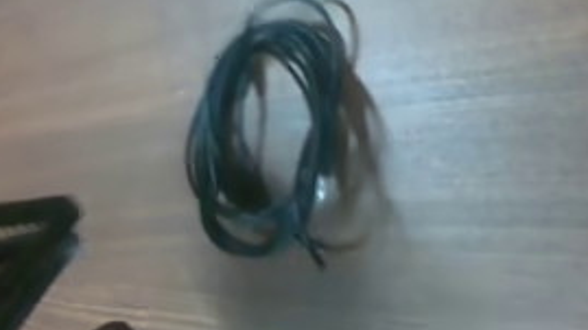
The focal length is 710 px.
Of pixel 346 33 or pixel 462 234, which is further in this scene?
pixel 346 33

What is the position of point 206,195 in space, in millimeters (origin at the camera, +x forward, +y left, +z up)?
(465, 52, -18)

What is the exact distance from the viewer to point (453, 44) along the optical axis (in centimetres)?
34.9

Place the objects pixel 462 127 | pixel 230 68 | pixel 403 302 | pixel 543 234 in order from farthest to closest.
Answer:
pixel 230 68, pixel 403 302, pixel 462 127, pixel 543 234

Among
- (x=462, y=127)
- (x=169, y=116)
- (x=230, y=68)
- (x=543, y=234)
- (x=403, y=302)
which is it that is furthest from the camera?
(x=169, y=116)

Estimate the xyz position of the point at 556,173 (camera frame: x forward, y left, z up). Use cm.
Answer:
(31.8, -12.3, -0.5)

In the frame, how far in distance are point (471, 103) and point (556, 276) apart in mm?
93

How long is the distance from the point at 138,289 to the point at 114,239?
0.141 feet

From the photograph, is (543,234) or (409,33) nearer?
(543,234)

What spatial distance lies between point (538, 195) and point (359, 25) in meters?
0.137

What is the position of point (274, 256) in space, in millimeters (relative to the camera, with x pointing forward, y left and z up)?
(447, 9, -55)

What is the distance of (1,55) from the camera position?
0.646 m

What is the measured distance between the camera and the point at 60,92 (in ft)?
1.939

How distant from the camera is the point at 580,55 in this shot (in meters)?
0.304

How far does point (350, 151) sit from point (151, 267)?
0.197m

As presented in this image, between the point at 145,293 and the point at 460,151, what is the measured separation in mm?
278

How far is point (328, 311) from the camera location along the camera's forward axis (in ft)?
1.379

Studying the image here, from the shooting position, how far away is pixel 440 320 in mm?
369

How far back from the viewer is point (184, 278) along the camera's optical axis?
0.505 meters

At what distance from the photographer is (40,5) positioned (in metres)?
0.602

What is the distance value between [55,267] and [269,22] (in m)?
0.177

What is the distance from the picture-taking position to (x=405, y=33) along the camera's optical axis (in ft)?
1.208
